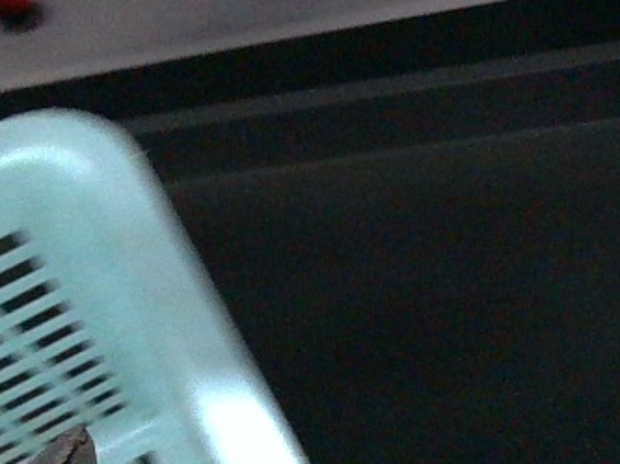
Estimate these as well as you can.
> Depth reading at the spot at 373,27? (in centimeters) Just the number.
76.1
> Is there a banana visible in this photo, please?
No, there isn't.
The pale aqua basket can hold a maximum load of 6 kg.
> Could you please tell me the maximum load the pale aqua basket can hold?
6 kg
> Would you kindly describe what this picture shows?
A blurry close view shows part of a pale aqua plastic basket with slots against a dark surface, with a greyish strip and a bit of red at the top left.
> What's the depth to the basket located at 23,211? (in centimeters) Just the number.
24.9
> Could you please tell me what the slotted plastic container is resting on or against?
It appears to be on or against a dark, nearly black surface.
> Guess how far the spot at 205,364 is from the lens. (in centimeters) Just the number.
18.3
